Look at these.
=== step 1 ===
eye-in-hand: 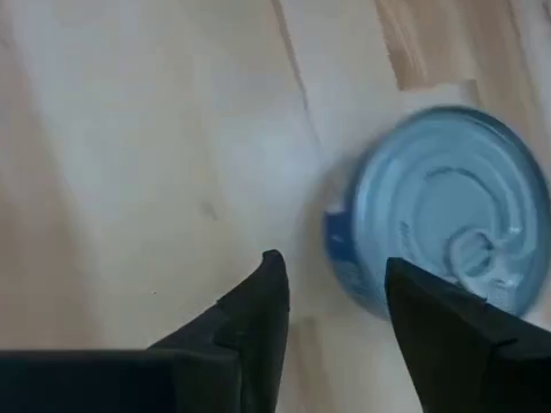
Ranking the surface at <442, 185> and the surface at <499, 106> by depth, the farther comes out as the surface at <499, 106>.
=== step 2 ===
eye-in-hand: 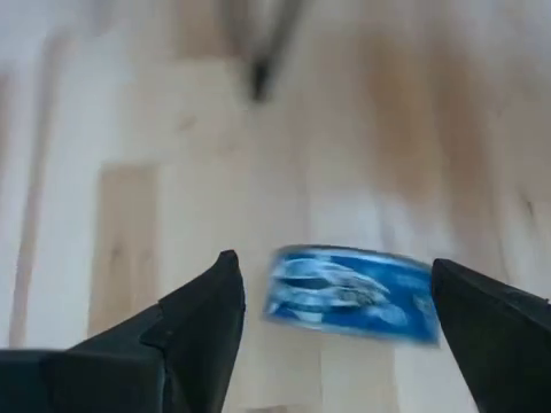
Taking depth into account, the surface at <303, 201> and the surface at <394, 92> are 0.11 m apart.
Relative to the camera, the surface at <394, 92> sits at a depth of 0.26 m.
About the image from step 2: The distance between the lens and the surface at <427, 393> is 0.21 m.
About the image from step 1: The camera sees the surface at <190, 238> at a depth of 0.14 m.
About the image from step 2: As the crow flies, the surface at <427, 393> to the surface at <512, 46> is 0.26 m.
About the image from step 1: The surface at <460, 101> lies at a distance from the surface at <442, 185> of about 0.06 m.
